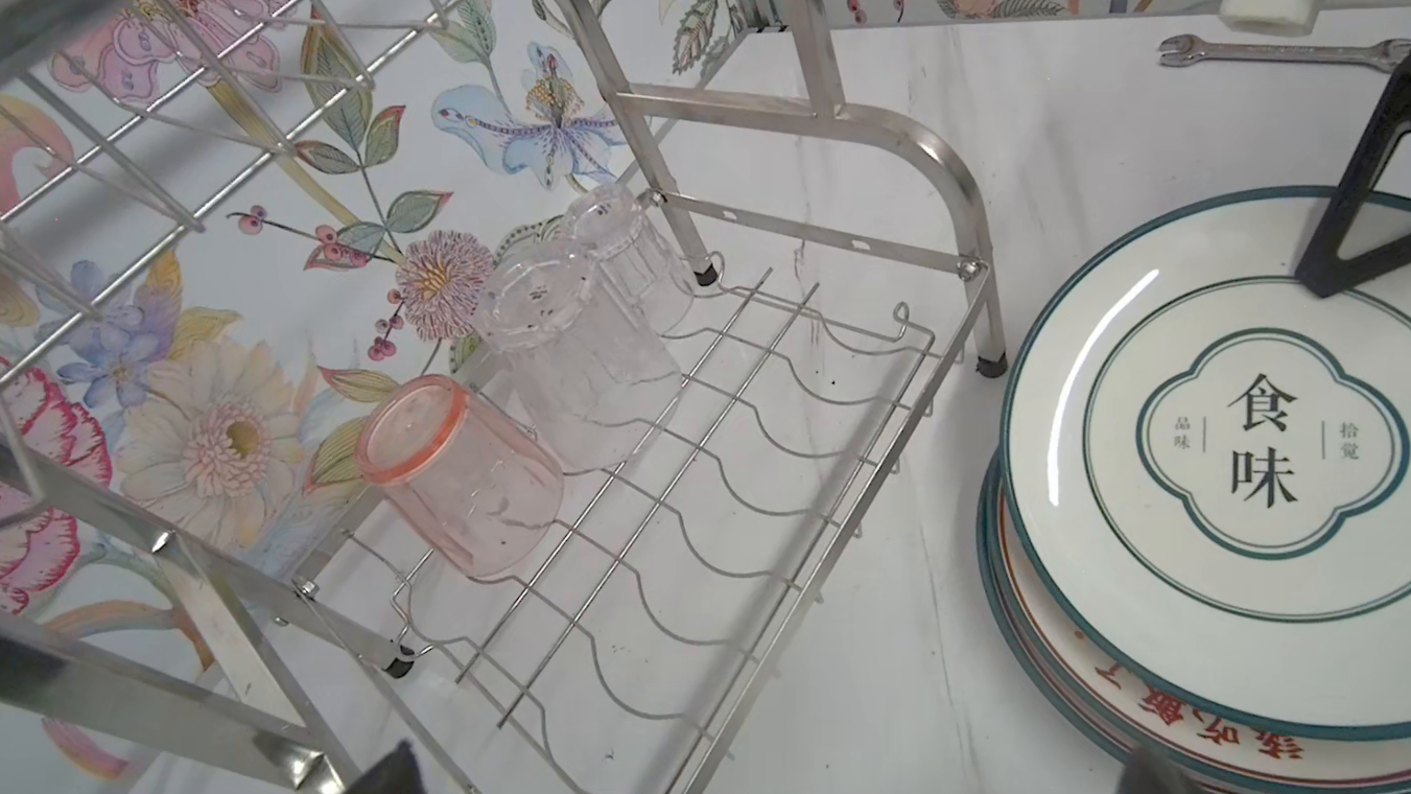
the pink translucent plastic tumbler tip-to-tip length (cm) = 9.8
the rack @ [632, 637] camera depth (cm) = 37.8
the steel wrench observed depth (cm) = 51.5
